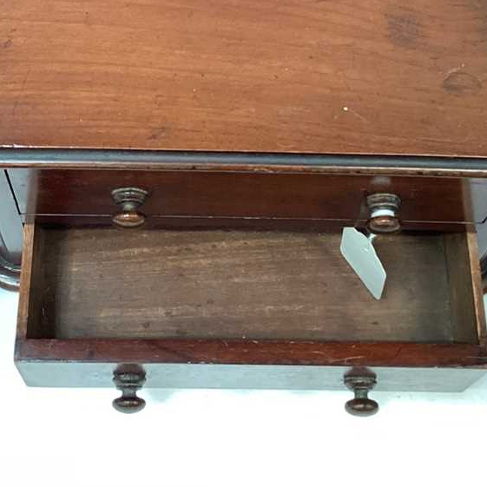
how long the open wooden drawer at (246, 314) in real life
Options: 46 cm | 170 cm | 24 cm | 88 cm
24 cm
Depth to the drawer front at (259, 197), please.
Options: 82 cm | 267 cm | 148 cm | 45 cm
82 cm
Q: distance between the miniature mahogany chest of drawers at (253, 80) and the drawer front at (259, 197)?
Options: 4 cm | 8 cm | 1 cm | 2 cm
8 cm
